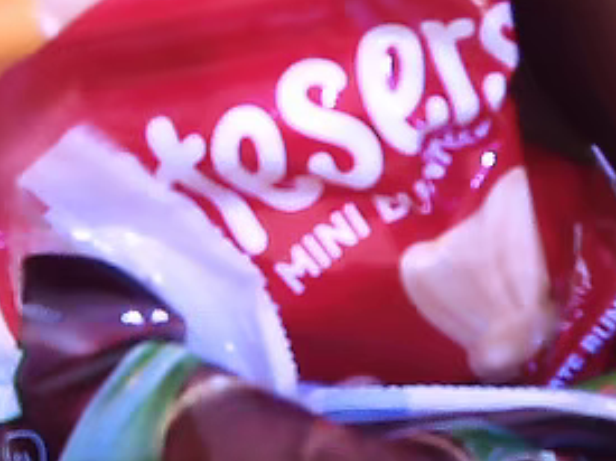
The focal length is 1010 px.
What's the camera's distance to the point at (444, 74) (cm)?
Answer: Estimated at 13.2 centimeters.
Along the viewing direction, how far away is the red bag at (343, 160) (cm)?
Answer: It's about 13.4 centimeters away.
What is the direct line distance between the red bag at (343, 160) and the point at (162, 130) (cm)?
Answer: About 2.4 centimeters.
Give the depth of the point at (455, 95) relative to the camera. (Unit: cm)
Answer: Approximately 13.3 centimeters.
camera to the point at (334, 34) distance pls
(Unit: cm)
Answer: I'd estimate 12.9 centimeters.
